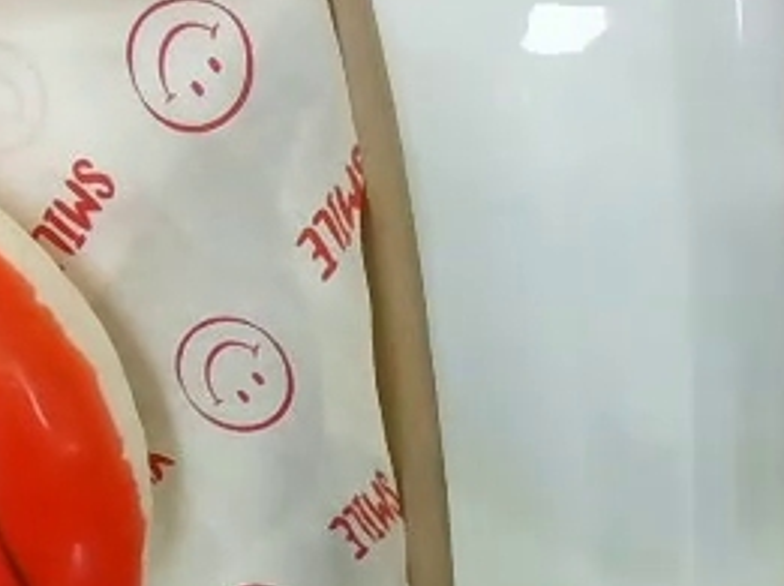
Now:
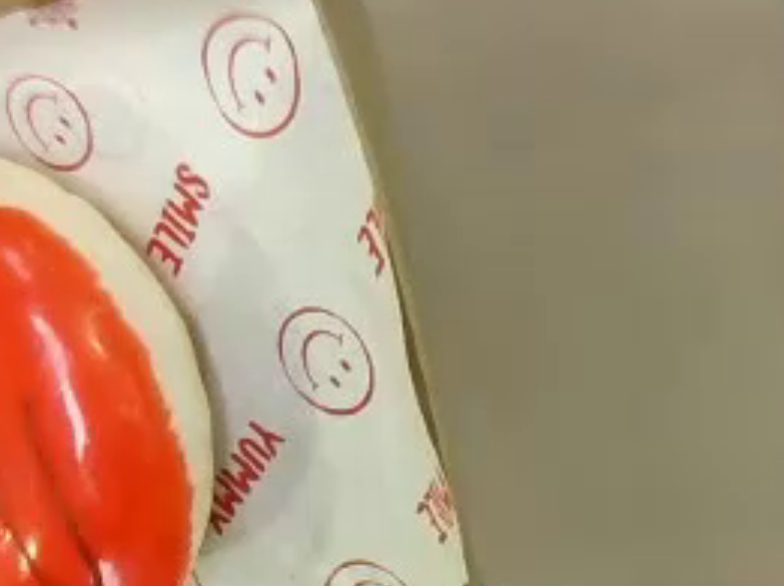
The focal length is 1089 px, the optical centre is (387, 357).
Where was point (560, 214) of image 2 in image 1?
out of view
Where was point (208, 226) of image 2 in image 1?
moved
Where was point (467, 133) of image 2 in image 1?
out of view
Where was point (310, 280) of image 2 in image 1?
moved
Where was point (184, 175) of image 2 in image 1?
moved
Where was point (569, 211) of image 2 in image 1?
out of view
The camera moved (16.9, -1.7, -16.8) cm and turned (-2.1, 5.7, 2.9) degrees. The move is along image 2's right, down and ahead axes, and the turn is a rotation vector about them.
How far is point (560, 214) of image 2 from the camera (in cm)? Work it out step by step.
In image 1: out of view, so can't triangulate
Depth by eye ≈ 31.5 cm
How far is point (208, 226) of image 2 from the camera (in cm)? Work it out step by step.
In image 1: it moved, so can't triangulate
Depth by eye ≈ 16.0 cm
